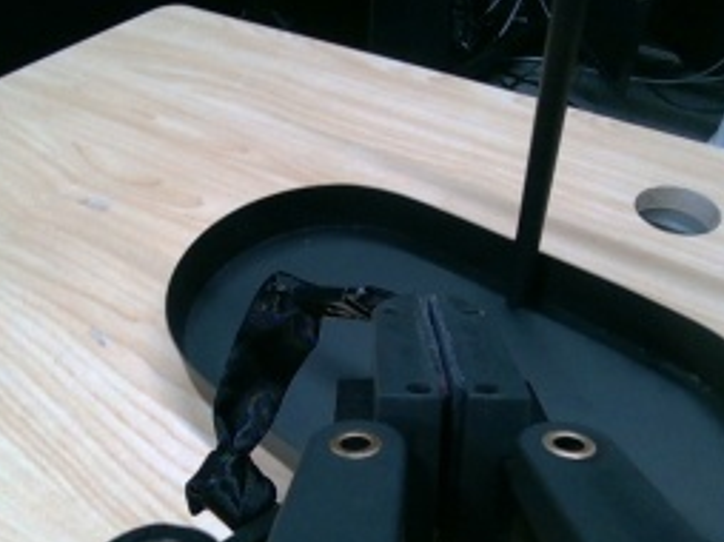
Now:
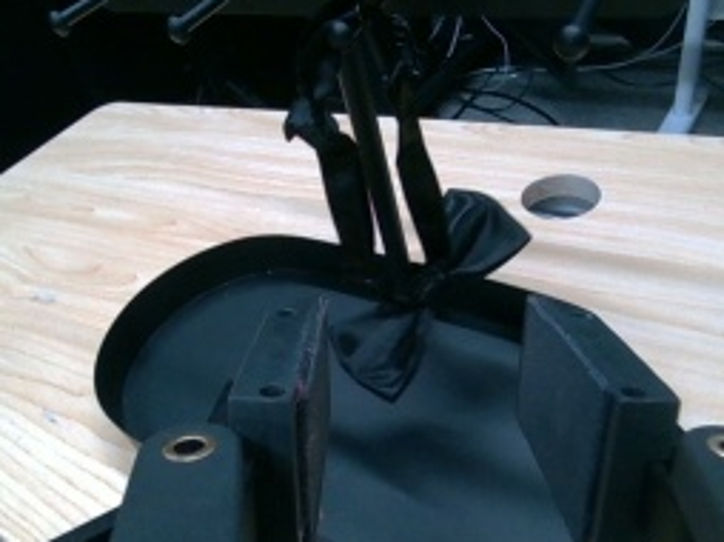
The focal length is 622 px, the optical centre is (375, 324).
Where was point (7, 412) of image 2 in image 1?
[47, 322]
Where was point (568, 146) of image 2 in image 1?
[686, 158]
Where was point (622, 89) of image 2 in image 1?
[665, 108]
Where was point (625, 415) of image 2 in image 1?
on the gripper
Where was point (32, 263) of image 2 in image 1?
[82, 162]
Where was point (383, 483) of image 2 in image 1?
hidden
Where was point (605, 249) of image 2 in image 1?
out of view
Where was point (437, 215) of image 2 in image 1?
moved
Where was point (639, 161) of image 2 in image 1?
out of view
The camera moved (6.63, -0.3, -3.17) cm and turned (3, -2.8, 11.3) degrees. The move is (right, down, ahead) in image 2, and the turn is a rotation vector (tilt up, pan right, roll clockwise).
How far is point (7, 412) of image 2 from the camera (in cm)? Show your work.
Match in image 1: (47, 322)
Lens distortion: small
With the camera's turn undone = (47, 322) rotated by (-3, 2.8, -11.3) degrees = (93, 414)
Shift in x = 93 - 7 = 86 px
Pixels from centre = 93 - 375 = -282 px
Depth = (focal length · move right - pixels from centre · move ahead) / shift = (622 · 6.63 - (-282) · (-3.17)) / 86 = (4123.86 - 893.94) / 86 = 3229.92 / 86 = 37.6 cm
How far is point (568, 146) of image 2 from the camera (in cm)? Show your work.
Match in image 1: (686, 158)
Lens distortion: small
With the camera's turn undone = (686, 158) rotated by (-3, 2.8, -11.3) degrees = (683, 128)
Shift in x = 683 - 568 = 115 px
Pixels from centre = 683 - 375 = 308 px
Depth = (focal length · move right - pixels from centre · move ahead) / shift = (622 · 6.63 - 308 · (-3.17)) / 115 = (4123.86 - (-976.36)) / 115 = 5100.22 / 115 = 44.3 cm
